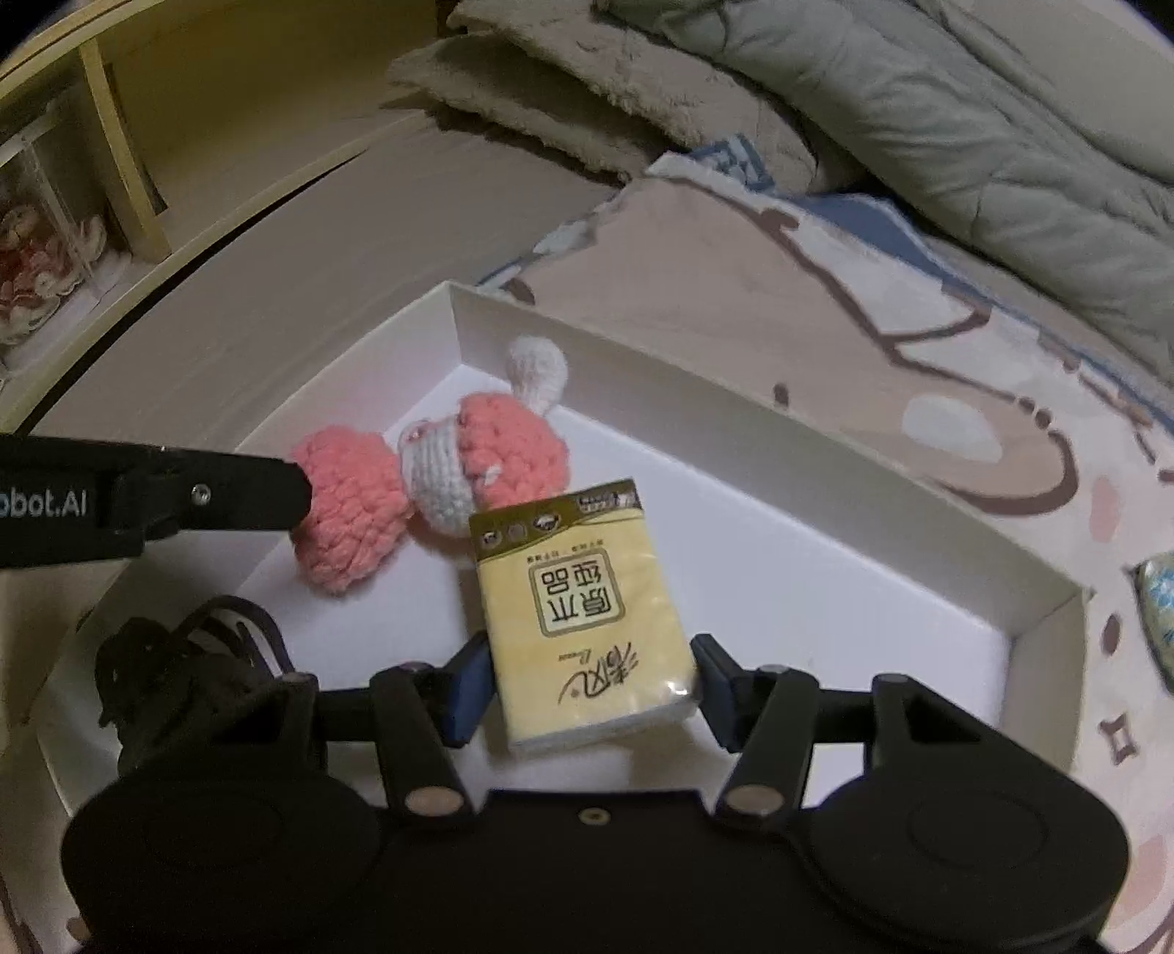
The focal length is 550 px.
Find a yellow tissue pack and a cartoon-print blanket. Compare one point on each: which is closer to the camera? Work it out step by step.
Yellow tissue pack: pixel (588, 643), depth ≈ 12.4 cm
Cartoon-print blanket: pixel (731, 282), depth ≈ 30.4 cm
Depths: 12.4 < 30.4
Closer to the camera: yellow tissue pack
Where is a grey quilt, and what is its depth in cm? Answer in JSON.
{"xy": [870, 87], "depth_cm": 31.9}
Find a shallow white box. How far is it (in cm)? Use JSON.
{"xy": [797, 548], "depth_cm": 20.9}
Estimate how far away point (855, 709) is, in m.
0.09
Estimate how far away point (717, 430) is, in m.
0.21
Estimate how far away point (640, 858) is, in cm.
4.8
